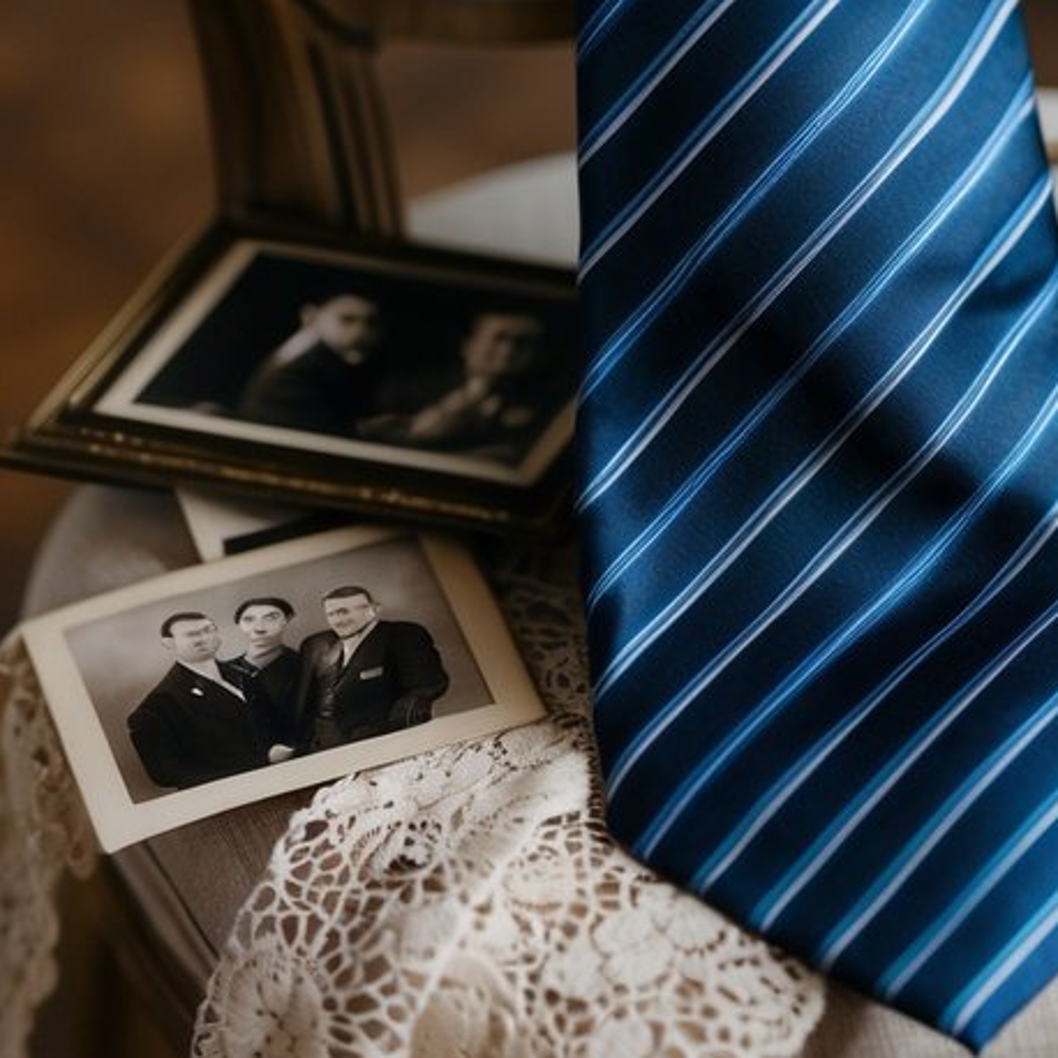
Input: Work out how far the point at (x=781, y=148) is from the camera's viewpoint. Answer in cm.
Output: 117.5
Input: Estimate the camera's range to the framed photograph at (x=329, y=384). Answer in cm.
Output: 120.7
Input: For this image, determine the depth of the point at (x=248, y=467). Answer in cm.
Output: 118.0
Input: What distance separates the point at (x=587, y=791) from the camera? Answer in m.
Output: 1.111
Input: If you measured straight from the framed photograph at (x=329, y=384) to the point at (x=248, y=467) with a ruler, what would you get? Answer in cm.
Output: 3.8
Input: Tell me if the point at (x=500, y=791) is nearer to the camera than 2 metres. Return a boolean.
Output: True
